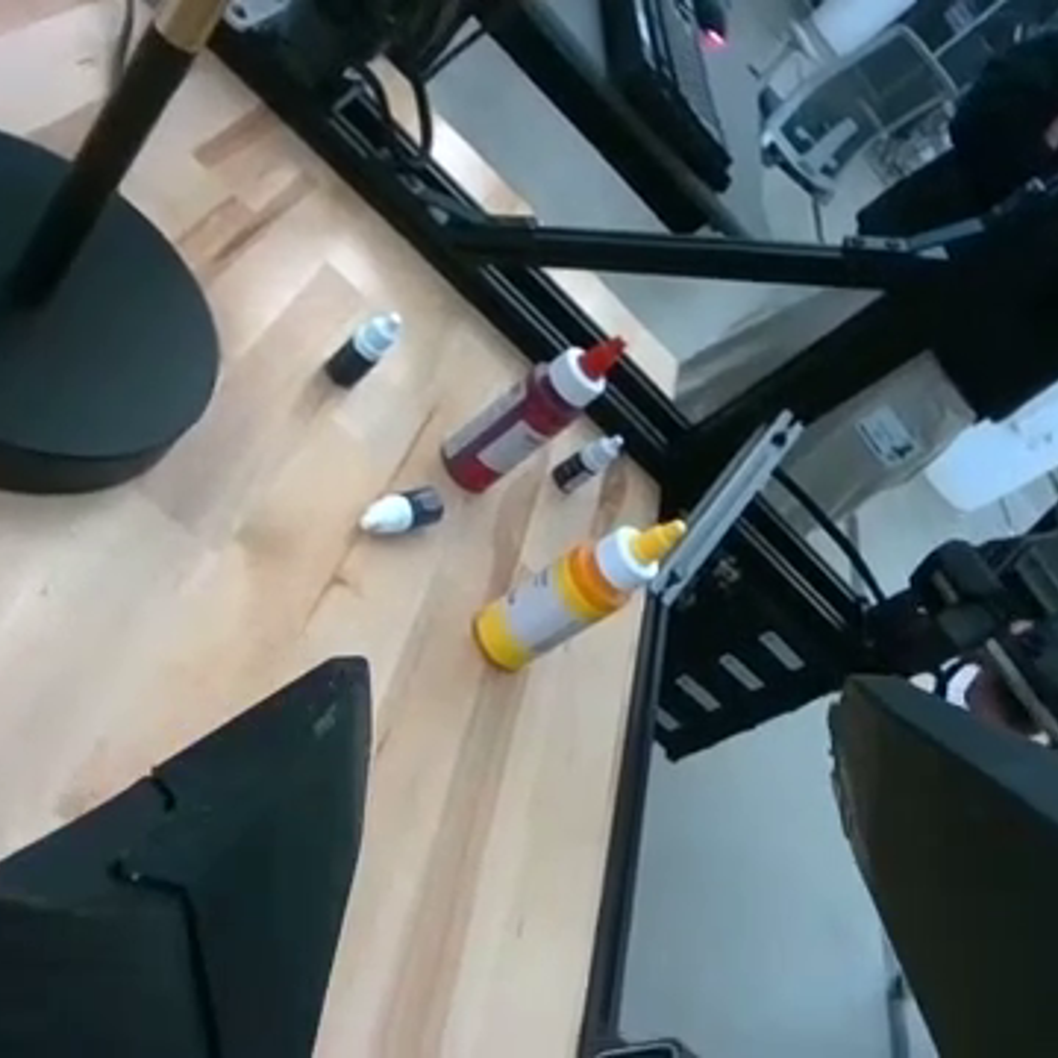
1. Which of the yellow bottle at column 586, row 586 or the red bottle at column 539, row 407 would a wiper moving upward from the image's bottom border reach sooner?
the yellow bottle
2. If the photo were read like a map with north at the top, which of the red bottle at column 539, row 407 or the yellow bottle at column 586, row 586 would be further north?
the red bottle
